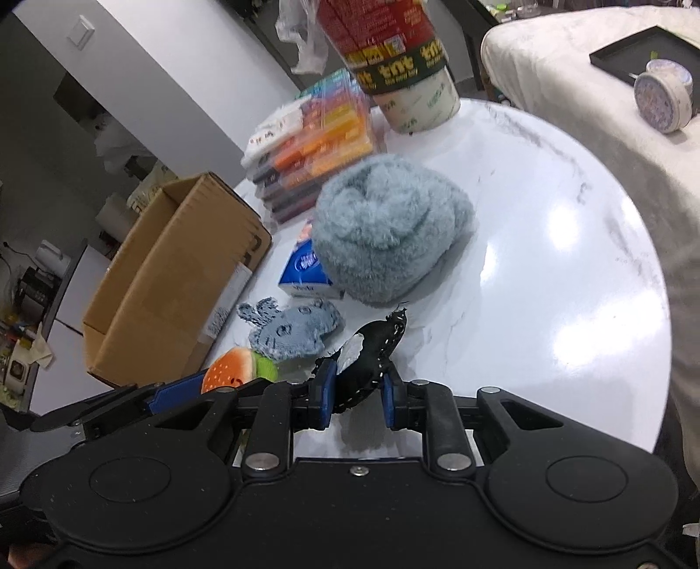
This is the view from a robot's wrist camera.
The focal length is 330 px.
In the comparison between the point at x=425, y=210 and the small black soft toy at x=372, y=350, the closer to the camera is the small black soft toy at x=372, y=350.
